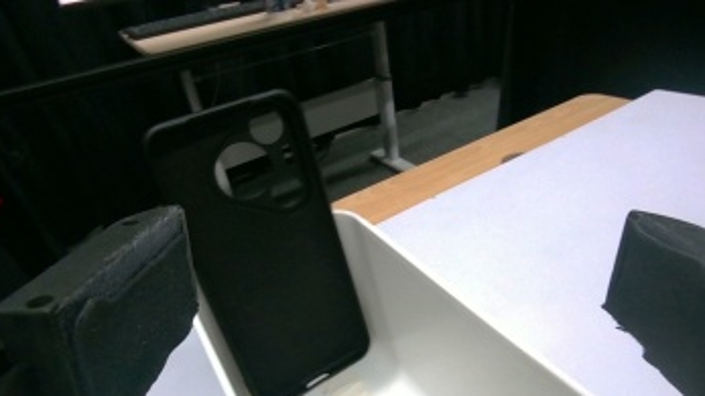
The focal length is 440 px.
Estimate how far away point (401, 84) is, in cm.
238.8
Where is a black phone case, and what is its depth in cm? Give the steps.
Position in the image: (271, 252)
Edges: (212, 107), (328, 376)
Size in the image = sqrt((328 - 212)^2 + (376 - 107)^2) = 293 px
True size ≈ 16.4 cm
Depth = focal length * true size / size in the image = 440 * 16.4 / 293 = 24.6 cm
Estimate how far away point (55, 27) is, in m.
1.519
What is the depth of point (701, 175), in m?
0.410
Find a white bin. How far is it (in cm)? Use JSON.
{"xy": [468, 344], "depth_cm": 18.5}
